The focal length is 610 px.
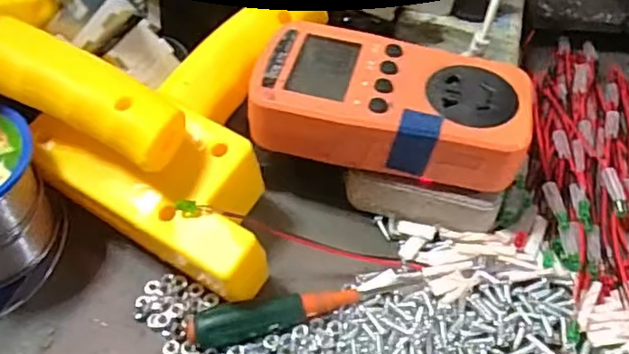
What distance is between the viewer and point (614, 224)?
1.012ft

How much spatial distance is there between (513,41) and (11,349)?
31.2cm

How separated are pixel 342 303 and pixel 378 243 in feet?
0.14

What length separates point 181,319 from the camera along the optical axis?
0.881ft

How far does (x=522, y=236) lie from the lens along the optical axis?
0.30 metres

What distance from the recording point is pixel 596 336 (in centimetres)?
27.2

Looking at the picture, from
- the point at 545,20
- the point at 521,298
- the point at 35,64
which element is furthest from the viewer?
the point at 545,20

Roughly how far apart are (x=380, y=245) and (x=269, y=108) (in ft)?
0.29

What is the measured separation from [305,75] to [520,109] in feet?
0.32

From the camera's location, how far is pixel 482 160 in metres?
0.27

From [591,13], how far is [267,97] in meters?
0.27

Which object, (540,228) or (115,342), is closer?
(115,342)

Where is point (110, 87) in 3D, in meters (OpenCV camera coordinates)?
(-0.086, -0.038, 0.255)

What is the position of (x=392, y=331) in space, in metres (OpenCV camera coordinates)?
(0.034, 0.067, 0.264)

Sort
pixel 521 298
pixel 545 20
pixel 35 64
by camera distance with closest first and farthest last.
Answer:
pixel 35 64 < pixel 521 298 < pixel 545 20

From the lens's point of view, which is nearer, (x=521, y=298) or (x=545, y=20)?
(x=521, y=298)

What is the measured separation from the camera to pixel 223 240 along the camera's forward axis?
247 millimetres

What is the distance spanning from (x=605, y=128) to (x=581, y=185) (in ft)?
0.17

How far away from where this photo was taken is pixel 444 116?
26.7cm

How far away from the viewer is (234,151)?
0.27 meters

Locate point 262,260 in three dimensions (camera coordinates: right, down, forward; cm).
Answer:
(-2.3, 3.7, 26.7)

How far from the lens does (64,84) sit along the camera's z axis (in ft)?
0.83

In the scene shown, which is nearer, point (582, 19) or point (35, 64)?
point (35, 64)
